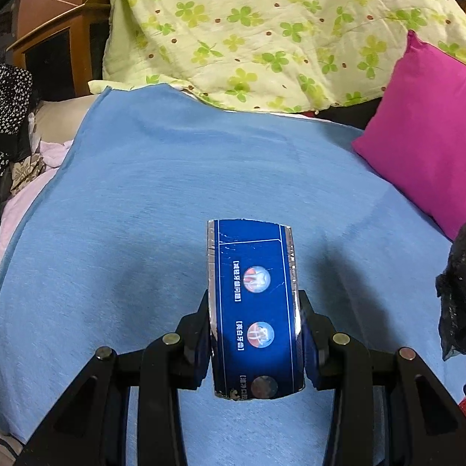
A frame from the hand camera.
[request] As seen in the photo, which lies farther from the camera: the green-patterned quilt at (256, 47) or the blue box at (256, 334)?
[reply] The green-patterned quilt, I'd say.
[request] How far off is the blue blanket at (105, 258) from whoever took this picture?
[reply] 249 mm from the camera.
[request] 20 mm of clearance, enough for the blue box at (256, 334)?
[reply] nope
